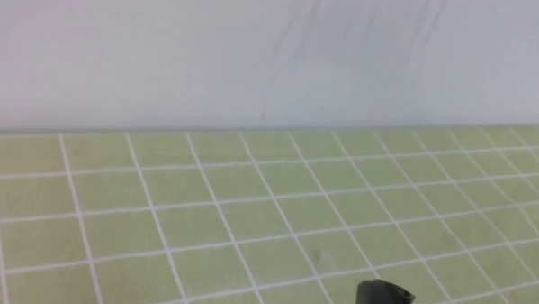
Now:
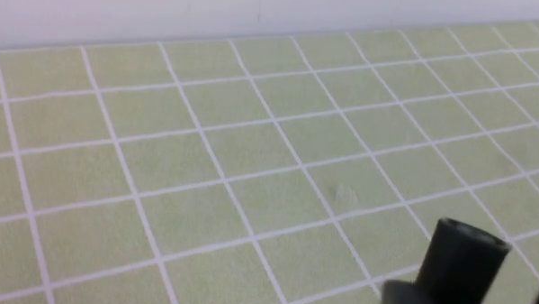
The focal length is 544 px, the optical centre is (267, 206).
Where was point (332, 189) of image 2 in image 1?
[316, 254]
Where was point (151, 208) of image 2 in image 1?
[179, 261]
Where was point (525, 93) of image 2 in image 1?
[471, 186]
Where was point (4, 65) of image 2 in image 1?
[68, 145]
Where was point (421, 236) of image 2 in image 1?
hidden
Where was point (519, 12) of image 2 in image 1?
[472, 119]
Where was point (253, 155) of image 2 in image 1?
[256, 224]
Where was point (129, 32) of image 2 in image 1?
[163, 123]
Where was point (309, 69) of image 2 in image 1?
[302, 158]
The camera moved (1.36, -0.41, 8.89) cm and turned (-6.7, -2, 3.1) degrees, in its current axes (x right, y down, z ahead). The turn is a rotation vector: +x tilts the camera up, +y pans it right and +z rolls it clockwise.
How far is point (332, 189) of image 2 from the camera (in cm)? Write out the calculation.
In image 1: (316, 254)
Lens distortion: small
With the camera's turn undone = (316, 254) rotated by (6.7, 2, -3.1) degrees = (336, 187)
Parallax in x = 336 - 332 = 4 px, too small to triangulate
Depth by eye ≈ 30.5 cm
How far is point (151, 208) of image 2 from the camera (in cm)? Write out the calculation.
In image 1: (179, 261)
Lens distortion: small
With the camera's turn undone = (179, 261) rotated by (6.7, 2, -3.1) degrees = (200, 201)
Parallax in x = 200 - 151 = 49 px
Pixels from centre = 200 - 267 = -67 px
Depth = (focal length × move right - pixels from centre × move ahead) / parallax = (544 × 1.36 - (-67) × 8.89) / 49 = (739.84 - (-595.63)) / 49 = 1335.47 / 49 = 27.3 cm
